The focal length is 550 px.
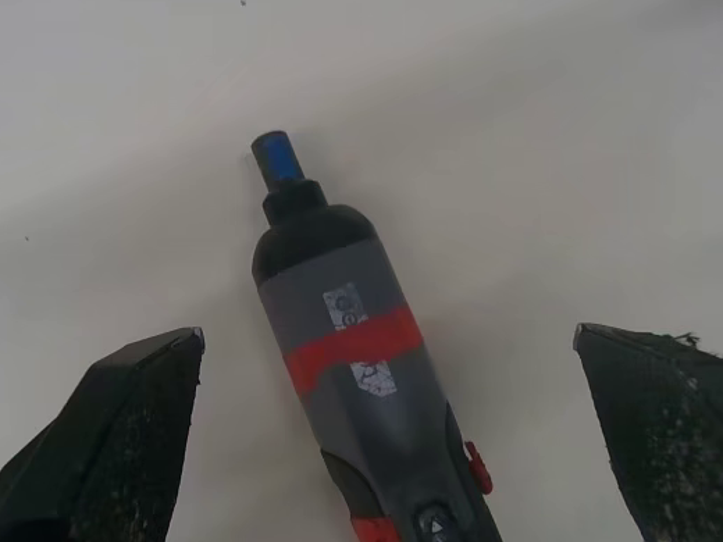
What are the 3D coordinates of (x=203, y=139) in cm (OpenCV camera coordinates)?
(-4.5, -3.8, 15.8)

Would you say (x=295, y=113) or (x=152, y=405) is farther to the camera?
(x=295, y=113)

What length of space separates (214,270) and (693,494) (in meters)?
0.120

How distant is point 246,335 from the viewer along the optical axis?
14.9cm

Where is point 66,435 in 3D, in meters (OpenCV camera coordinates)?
(-0.035, 0.019, 0.063)

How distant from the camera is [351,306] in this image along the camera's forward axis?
0.131 metres

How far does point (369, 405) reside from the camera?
0.126 m

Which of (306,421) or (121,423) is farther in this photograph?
(306,421)

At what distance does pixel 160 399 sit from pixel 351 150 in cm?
10.4

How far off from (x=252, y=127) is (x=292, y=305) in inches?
2.37

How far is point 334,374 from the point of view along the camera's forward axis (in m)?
0.128

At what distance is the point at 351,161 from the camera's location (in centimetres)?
16.4

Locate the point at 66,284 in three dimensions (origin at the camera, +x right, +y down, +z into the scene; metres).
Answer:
(-0.079, 0.003, 0.145)

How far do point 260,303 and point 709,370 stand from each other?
4.26 inches

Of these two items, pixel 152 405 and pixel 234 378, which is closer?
pixel 152 405

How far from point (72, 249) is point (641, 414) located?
13.9cm

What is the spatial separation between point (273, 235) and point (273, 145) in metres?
0.025

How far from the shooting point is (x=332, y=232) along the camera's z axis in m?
0.136

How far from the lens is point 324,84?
0.167 metres

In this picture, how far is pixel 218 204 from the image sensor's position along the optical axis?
6.13 inches

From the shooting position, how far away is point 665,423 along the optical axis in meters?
0.076
